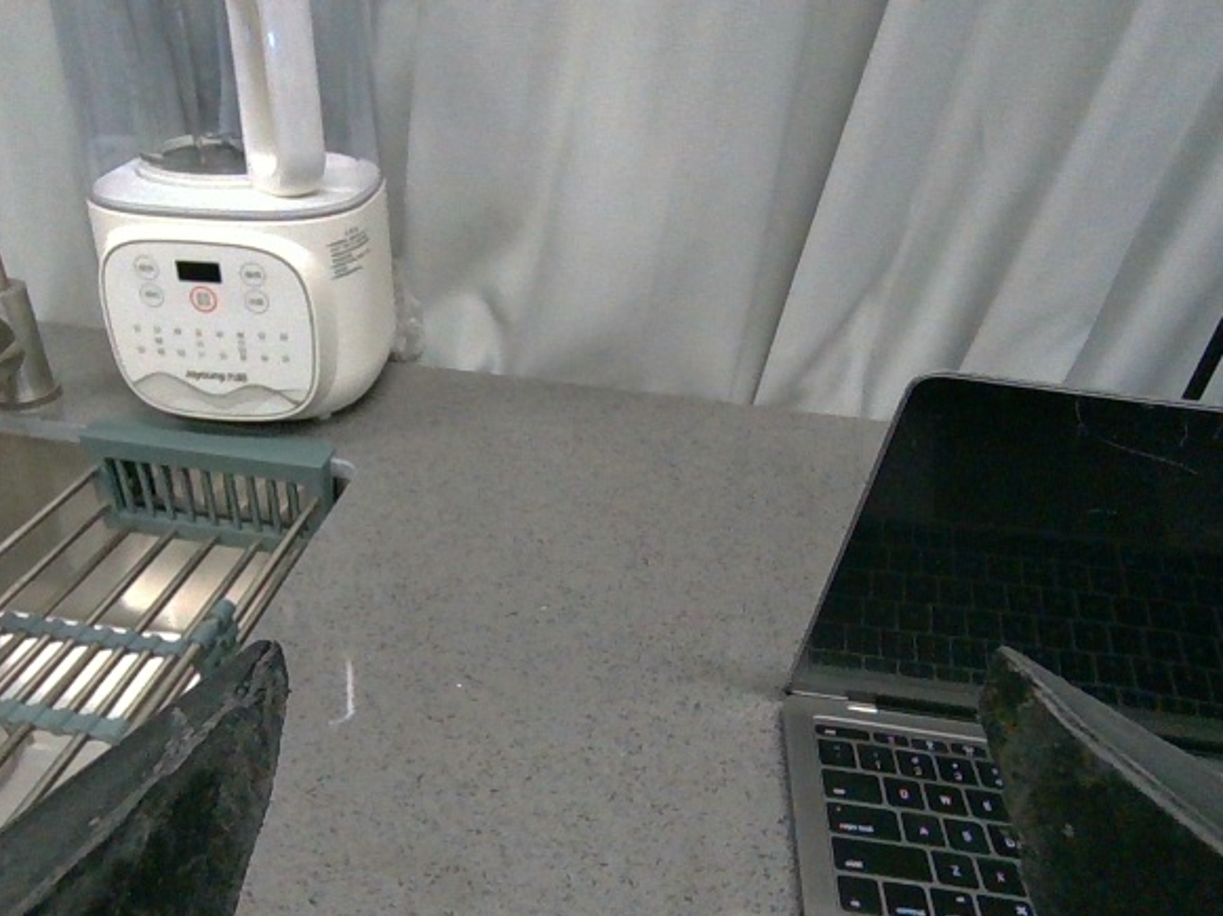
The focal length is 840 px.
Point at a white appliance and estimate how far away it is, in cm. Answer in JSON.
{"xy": [247, 295], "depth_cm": 57.0}
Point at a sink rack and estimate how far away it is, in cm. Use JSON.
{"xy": [158, 563], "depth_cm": 63.5}
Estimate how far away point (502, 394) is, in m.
0.736
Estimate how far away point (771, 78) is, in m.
0.592
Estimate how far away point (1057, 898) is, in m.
0.085
